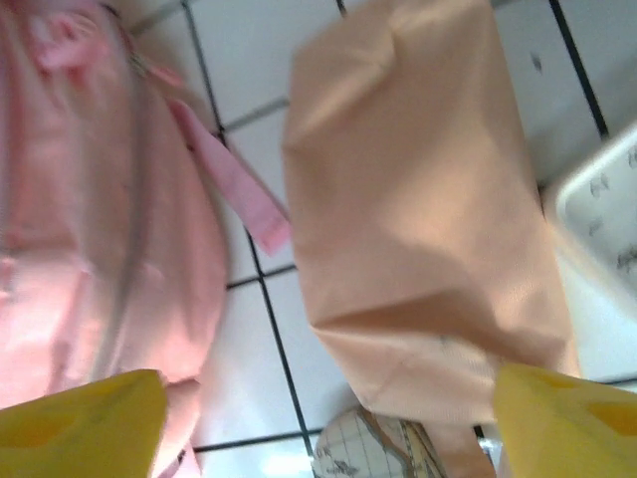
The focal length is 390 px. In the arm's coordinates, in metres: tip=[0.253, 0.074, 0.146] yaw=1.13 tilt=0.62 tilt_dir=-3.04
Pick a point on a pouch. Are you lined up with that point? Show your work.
Pouch: at (418, 199)
Going straight down, the gripper lands at: (397, 327)
Gap right in the image ≈ 0.011 m
Gap up in the image ≈ 0.061 m
Image right, in the arm's axes = (cos(yaw), sin(yaw)) = (cos(1.13), sin(1.13)) = (0.427, 0.904)
Image up, in the arm's axes = (-sin(yaw), cos(yaw)) = (-0.904, 0.427)
Move = gap right × image right + gap up × image up = 0.011 × (0.427, 0.904) + 0.061 × (-0.904, 0.427) = (-0.050, 0.036) m
New position = tip + move = (0.253, 0.074) + (-0.050, 0.036) = (0.203, 0.110) m
Distance to move = √((-0.050)² + 0.036²) = 0.062 m
Lined up (within 0.02 m)? 0.062 ≥ 0.02, so no
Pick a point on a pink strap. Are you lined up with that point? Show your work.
Pink strap: at (234, 184)
Going straight down, the gripper lands at: (397, 327)
Gap right in the image ≈ -0.108 m
Gap up in the image ≈ 0.083 m
Image right, in the arm's axes = (cos(yaw), sin(yaw)) = (cos(1.13), sin(1.13)) = (0.427, 0.904)
Image up, in the arm's axes = (-sin(yaw), cos(yaw)) = (-0.904, 0.427)
Move = gap right × image right + gap up × image up = -0.108 × (0.427, 0.904) + 0.083 × (-0.904, 0.427) = (-0.121, -0.062) m
New position = tip + move = (0.253, 0.074) + (-0.121, -0.062) = (0.132, 0.012) m
Distance to move = √((-0.121)² + (-0.062)²) = 0.136 m
Lined up (within 0.02 m)? 0.136 ≥ 0.02, so no
